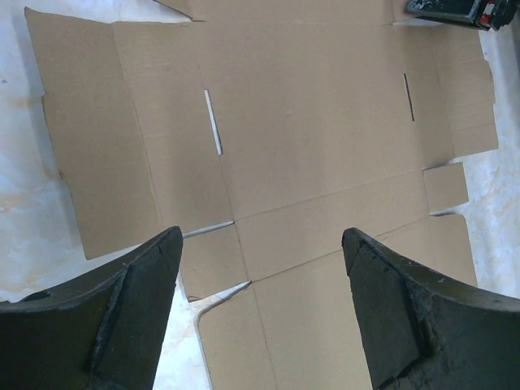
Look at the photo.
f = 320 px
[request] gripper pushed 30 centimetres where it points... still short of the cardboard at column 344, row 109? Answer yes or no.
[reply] No
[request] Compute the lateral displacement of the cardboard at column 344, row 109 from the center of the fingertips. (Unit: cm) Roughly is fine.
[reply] Right 8 centimetres
